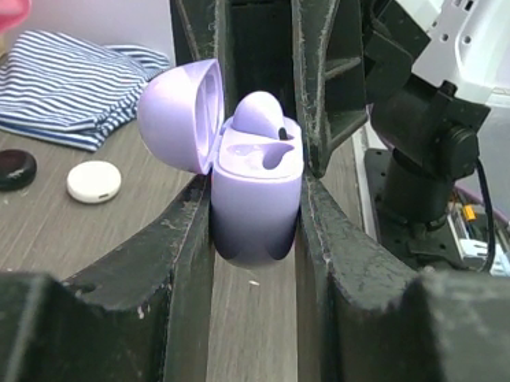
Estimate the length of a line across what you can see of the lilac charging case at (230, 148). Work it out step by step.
True size ≈ 4.6 cm
Endpoints: (176, 67), (292, 240)
Size in pixels = √((292 − 176)² + (240 − 67)²) = 208 px
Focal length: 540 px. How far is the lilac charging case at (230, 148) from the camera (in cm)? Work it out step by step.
Distance from the camera = focal length × true size / size in pixels = 540 × 4.6 / 208 = 11.9 cm
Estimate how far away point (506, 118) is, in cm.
72.3
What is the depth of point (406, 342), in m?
0.04
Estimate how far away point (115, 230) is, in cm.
47.2
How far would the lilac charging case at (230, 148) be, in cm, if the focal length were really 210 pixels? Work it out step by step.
Distance from the camera = focal length × true size / size in pixels = 210 × 4.6 / 208 = 4.6 cm
